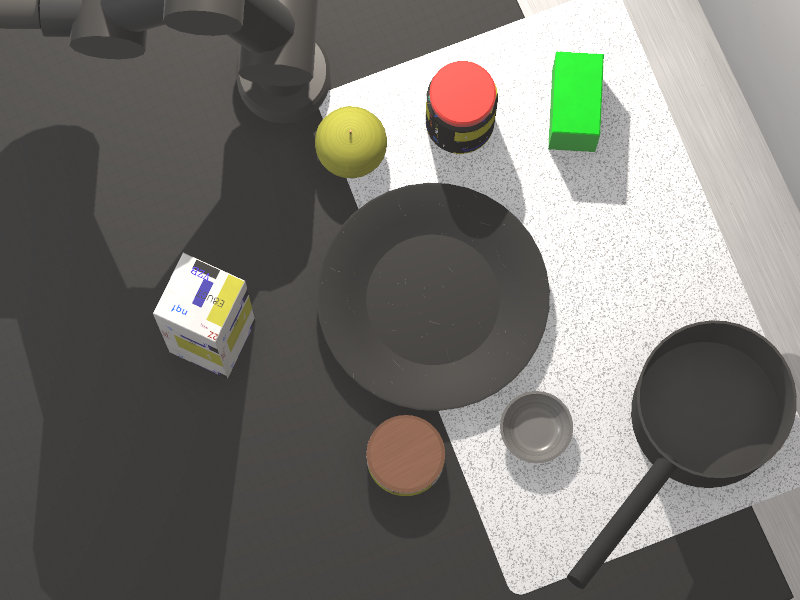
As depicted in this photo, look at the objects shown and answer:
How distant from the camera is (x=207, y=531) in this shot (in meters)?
2.813

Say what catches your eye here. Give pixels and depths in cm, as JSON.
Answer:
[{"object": "can", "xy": [405, 455], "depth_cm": 279.6}, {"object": "bowl", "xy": [536, 427], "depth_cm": 283.4}]

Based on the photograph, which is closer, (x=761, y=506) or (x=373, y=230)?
(x=373, y=230)

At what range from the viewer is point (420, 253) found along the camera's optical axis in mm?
2874

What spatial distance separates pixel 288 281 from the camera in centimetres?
287.2

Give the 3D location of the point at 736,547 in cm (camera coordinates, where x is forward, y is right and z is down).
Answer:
(281.3, 36.5, 26.9)

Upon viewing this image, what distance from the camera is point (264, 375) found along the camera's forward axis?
2849mm

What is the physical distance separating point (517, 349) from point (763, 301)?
29.87 inches

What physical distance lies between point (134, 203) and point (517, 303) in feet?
1.448

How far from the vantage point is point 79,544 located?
2.809 meters

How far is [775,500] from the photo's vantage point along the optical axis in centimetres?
344.6

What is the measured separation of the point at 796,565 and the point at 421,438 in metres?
0.829

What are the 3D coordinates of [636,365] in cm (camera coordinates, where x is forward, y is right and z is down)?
(285.3, 26.1, 7.2)

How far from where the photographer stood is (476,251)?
2.875 m

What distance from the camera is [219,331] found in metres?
2.645

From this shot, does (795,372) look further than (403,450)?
Yes

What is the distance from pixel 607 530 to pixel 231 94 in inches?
25.92
